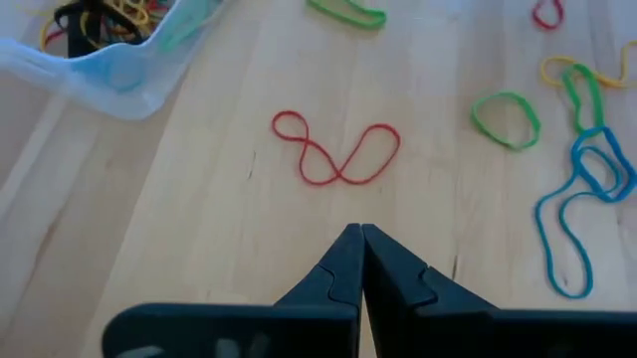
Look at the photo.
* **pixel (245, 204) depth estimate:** 24 cm
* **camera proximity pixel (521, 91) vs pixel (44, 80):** pixel (44, 80)
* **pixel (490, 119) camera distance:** 28 cm
